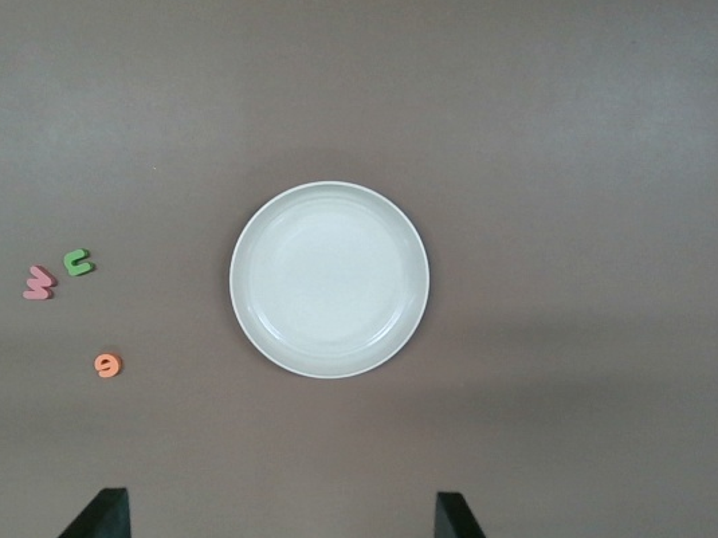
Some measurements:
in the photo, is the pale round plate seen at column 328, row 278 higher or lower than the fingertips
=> Higher.
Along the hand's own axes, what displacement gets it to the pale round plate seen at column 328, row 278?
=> 2.1 cm to the right; 5.3 cm up; 38.0 cm forward.
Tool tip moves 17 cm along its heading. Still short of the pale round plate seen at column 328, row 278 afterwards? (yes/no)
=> Yes.
